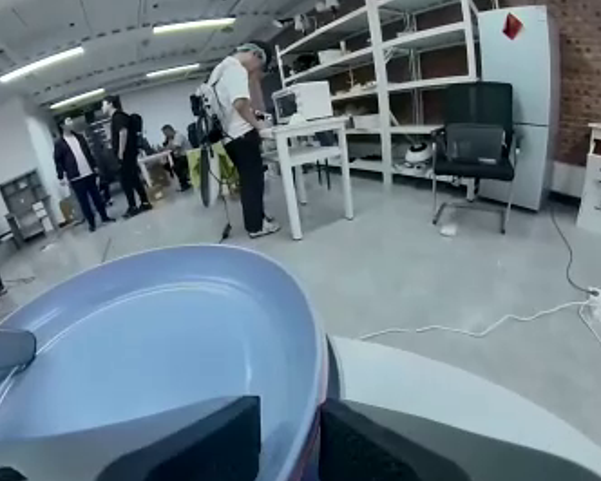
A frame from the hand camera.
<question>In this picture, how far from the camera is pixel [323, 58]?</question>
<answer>around 3.06 m</answer>
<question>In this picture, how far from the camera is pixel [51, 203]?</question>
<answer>around 4.22 m</answer>
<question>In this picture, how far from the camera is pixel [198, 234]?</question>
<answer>around 2.40 m</answer>
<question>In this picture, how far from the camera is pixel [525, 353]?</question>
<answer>around 0.78 m</answer>
